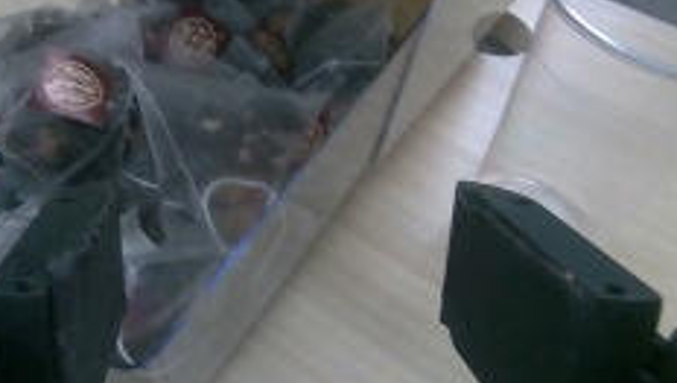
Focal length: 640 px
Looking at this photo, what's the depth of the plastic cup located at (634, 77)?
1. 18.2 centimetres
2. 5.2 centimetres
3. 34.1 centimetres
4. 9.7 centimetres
1
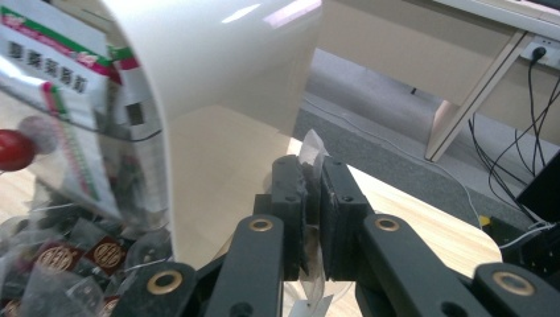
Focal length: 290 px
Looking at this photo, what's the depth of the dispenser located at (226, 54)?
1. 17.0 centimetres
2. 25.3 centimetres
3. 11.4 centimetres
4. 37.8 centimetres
3
